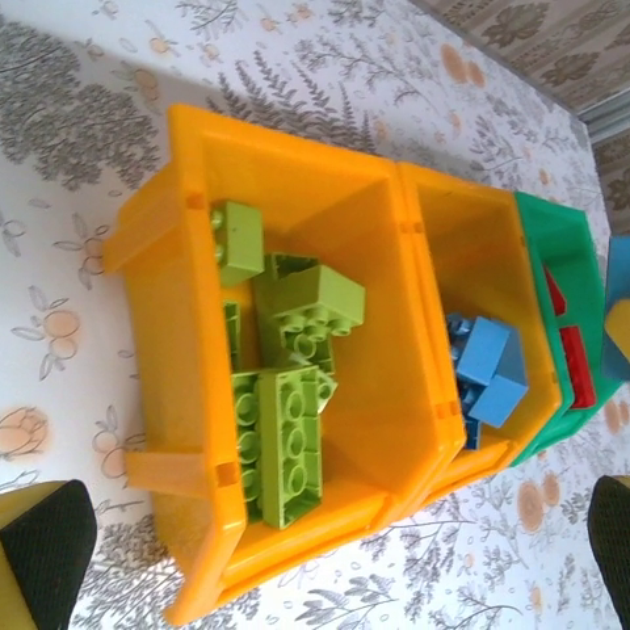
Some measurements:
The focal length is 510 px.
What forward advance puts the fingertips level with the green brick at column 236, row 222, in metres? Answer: 0.16 m
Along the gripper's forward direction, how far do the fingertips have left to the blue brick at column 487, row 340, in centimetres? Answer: 16 cm
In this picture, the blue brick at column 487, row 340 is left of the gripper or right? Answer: right
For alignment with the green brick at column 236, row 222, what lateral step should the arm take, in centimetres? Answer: left by 5 cm
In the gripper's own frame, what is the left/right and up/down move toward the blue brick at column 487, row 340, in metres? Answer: right by 0.08 m, down by 0.05 m
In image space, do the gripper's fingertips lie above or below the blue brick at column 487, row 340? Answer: below
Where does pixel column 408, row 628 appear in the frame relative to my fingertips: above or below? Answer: below
